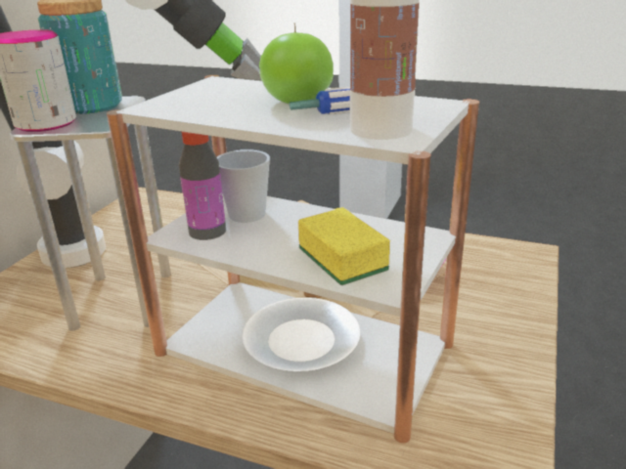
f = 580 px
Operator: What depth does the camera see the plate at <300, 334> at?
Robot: About 0.801 m.
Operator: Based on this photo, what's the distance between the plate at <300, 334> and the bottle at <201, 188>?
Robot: About 0.253 m.
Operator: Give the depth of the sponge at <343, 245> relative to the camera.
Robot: About 0.613 m.
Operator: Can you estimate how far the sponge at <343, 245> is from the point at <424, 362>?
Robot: About 0.233 m.
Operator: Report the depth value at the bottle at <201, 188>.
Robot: About 0.683 m.
